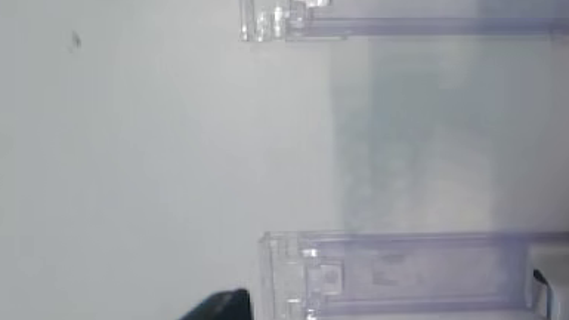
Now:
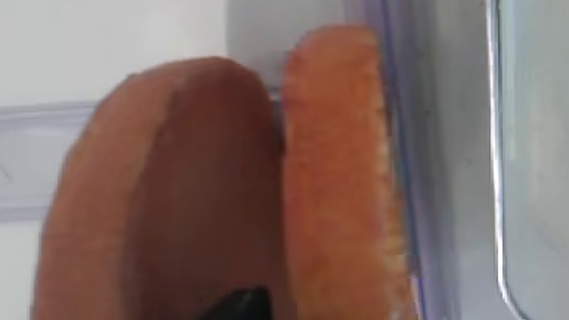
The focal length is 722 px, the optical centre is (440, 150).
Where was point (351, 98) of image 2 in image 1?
out of view
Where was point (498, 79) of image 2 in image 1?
out of view
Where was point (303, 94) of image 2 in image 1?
out of view
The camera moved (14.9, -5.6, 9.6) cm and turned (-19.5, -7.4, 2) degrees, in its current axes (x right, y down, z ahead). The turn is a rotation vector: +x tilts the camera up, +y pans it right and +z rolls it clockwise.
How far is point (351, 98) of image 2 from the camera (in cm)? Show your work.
Same point in image 1: out of view, so can't triangulate
Estimated depth ≈ 10.8 cm
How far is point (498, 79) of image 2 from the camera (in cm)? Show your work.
Same point in image 1: out of view, so can't triangulate
Estimated depth ≈ 17.8 cm
